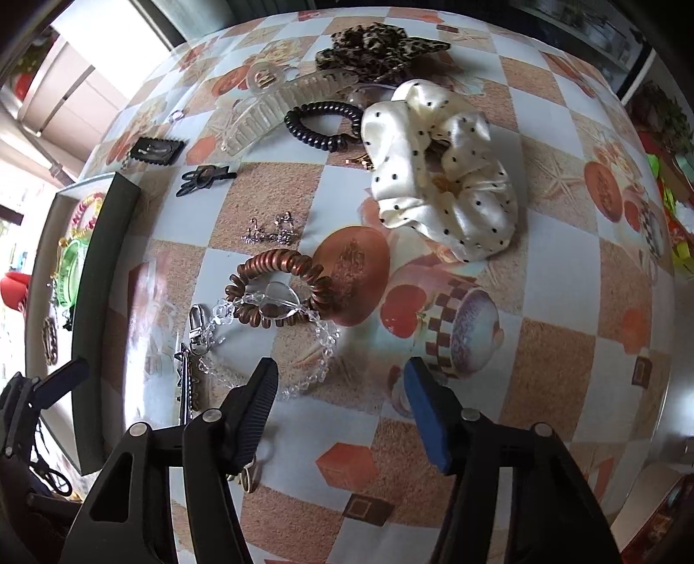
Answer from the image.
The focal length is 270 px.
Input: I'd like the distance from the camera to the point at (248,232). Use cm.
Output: 15.1 cm
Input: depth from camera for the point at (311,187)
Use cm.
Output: 14.9 cm
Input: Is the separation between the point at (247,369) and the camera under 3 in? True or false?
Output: False
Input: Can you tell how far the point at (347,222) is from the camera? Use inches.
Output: 5.6 in
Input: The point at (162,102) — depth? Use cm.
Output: 21.0 cm
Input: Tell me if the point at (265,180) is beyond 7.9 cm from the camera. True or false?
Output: True
